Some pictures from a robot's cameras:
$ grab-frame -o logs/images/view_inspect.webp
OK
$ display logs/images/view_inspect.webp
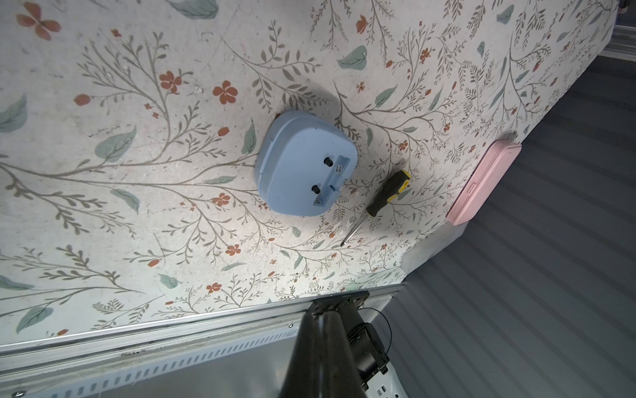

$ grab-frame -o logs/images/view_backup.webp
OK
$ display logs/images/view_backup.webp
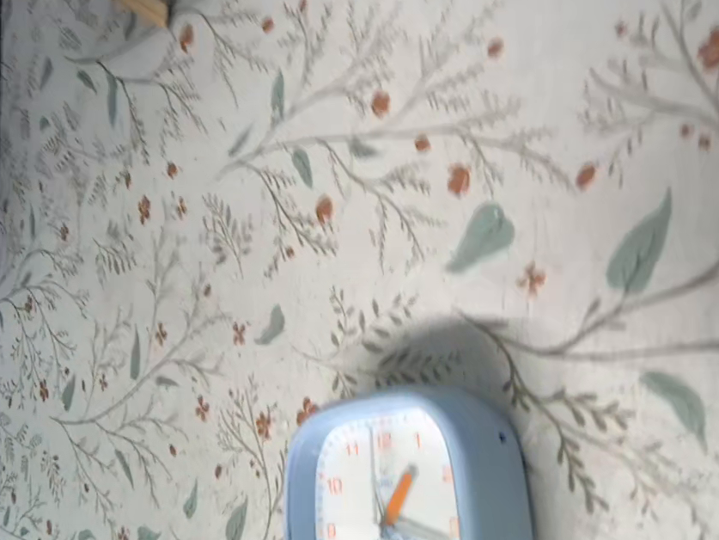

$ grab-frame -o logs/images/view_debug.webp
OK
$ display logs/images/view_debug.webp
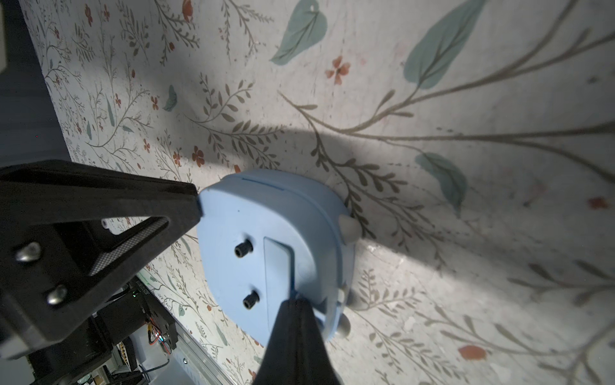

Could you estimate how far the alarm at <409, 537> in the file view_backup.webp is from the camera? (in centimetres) 21.2
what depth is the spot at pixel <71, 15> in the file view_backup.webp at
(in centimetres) 52.2
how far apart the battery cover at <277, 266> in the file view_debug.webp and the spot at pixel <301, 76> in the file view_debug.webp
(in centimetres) 8.7
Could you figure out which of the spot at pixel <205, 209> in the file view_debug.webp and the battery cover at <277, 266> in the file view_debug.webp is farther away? spot at pixel <205, 209> in the file view_debug.webp
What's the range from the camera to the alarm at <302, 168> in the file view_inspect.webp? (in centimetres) 20.0
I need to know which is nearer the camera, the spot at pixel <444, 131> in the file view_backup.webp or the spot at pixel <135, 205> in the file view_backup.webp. spot at pixel <444, 131> in the file view_backup.webp
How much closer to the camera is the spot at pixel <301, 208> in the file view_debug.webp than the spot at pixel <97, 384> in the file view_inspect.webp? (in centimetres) 18.1
